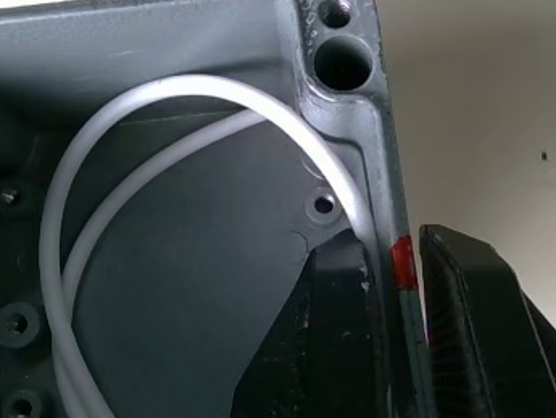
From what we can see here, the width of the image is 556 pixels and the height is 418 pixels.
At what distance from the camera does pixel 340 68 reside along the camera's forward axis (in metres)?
0.092

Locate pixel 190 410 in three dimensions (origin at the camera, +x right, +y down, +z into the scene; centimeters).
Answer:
(-1.5, 3.5, 11.4)

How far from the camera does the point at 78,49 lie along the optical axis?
97 mm

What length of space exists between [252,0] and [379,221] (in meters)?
0.035

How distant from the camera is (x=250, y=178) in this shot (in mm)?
117

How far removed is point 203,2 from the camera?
8.9 centimetres

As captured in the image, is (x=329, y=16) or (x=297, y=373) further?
(x=329, y=16)

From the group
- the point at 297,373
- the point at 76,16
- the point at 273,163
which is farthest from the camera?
the point at 273,163

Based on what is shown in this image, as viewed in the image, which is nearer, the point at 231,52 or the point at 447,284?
the point at 447,284

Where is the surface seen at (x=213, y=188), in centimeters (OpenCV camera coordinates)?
(-1.2, -0.4, 11.8)

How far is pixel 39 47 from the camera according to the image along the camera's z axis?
0.096 m

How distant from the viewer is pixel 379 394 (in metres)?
0.064

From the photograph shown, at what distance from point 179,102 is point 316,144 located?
32 millimetres

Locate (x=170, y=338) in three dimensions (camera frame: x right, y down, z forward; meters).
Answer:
(-0.019, 0.023, 0.116)

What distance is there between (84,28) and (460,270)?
0.203 feet

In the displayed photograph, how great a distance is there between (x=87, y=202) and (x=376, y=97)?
62mm

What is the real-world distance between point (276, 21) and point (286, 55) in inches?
0.41

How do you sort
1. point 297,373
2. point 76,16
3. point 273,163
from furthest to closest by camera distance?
1. point 273,163
2. point 76,16
3. point 297,373

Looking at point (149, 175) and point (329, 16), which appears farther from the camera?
point (149, 175)

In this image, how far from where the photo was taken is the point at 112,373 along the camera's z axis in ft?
0.381

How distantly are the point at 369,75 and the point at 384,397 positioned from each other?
0.046m

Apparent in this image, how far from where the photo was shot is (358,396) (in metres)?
0.063

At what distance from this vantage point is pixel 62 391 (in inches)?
4.51
